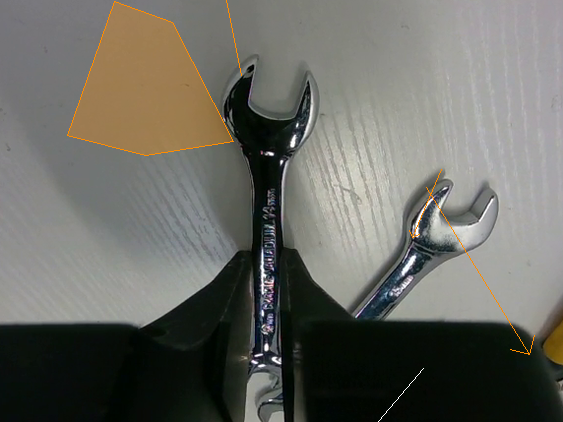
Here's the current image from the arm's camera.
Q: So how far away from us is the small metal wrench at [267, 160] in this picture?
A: roughly 12.5 cm
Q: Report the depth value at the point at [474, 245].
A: roughly 15.3 cm
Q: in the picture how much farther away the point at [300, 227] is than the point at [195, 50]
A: roughly 3.3 cm
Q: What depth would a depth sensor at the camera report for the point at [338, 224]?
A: roughly 14.6 cm
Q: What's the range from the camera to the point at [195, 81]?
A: roughly 11.7 cm
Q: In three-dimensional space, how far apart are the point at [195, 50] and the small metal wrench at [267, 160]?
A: roughly 3.9 cm
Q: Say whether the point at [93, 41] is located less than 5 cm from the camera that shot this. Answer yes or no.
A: no
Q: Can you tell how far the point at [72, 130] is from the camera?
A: roughly 12.2 cm
